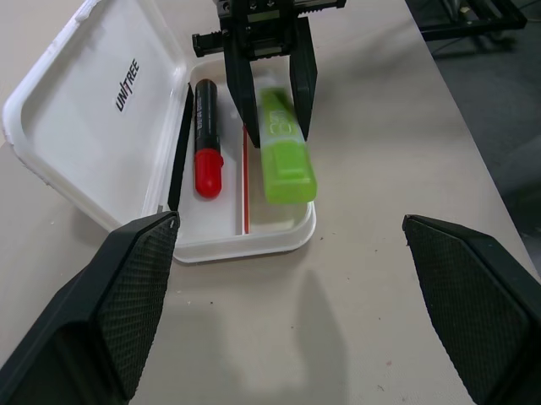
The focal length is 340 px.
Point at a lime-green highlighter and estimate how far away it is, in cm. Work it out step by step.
Position in the image: (285, 149)
Edge pixels: (260, 147), (305, 142)
Apparent span = √((305 − 260)² + (147 − 142)²) = 45 px
Physical span ≈ 2.4 cm
Distance = focal length × physical span / apparent span = 340 × 2.4 / 45 = 18.1 cm
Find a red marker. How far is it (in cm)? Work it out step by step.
Position in the image: (207, 136)
Edge pixels: (194, 138), (218, 138)
Apparent span = 218 − 194 = 24 px
Physical span ≈ 1.6 cm
Distance = focal length × physical span / apparent span = 340 × 1.6 / 24 = 22.7 cm
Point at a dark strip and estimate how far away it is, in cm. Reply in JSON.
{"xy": [181, 143], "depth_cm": 23.7}
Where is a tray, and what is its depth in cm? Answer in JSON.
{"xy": [254, 240], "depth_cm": 17.3}
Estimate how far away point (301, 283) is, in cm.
17.1
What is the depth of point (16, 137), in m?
0.12
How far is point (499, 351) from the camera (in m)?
0.06
